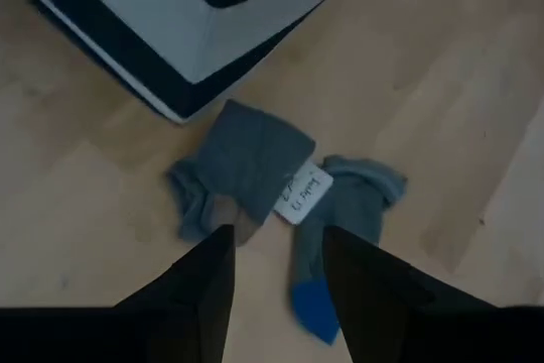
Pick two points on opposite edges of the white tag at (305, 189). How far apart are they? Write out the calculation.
Physical span ≈ 4.9 cm
Endpoints: (283, 217), (321, 170)
Apparent span = √((321 - 283)² + (217 - 170)²) = 60 px
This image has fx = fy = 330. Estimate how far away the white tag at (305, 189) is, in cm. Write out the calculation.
Depth = focal length · physical span / apparent span = 330 · 4.9 / 60 = 27.0 cm
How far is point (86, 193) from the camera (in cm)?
22.5
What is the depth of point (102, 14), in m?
0.176
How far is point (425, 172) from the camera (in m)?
0.306
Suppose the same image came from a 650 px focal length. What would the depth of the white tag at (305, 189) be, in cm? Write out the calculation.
Depth = focal length · physical span / apparent span = 650 · 4.9 / 60 = 53.1 cm
